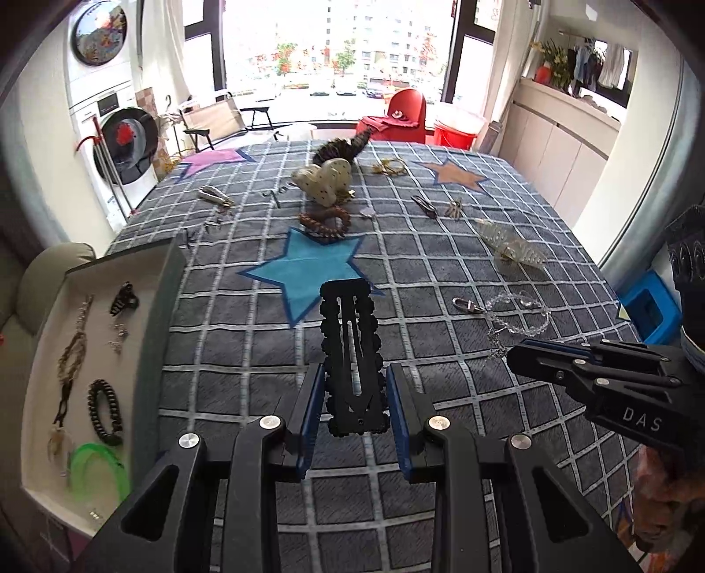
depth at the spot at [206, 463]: 61 mm.
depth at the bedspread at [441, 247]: 294 mm.
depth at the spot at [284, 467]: 65 mm.
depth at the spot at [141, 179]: 1282 mm.
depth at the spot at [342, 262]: 268 mm.
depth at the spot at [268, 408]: 176 mm.
